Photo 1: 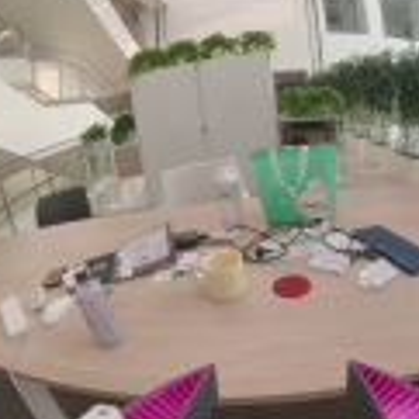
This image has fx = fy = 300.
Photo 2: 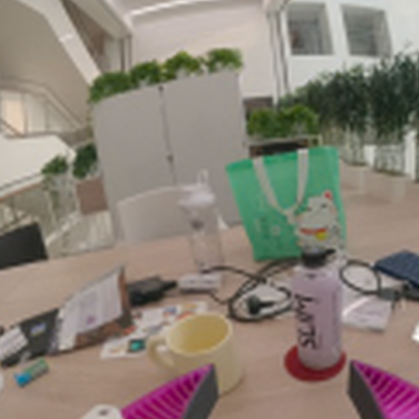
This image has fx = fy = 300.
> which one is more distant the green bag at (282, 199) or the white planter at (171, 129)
the white planter
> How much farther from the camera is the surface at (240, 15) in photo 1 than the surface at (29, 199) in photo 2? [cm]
245.4 cm
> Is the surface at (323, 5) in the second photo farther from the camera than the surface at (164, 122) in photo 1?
yes
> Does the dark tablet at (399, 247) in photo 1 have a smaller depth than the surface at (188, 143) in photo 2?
yes
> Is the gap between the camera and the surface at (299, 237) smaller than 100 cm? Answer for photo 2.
yes
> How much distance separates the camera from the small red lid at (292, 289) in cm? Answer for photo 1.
65.3 cm
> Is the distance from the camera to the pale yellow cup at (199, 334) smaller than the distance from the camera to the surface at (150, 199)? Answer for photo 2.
yes
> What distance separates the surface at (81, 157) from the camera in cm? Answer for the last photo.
321.9 cm
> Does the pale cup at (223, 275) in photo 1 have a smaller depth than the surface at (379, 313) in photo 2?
no
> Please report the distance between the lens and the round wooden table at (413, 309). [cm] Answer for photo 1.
48.4 cm
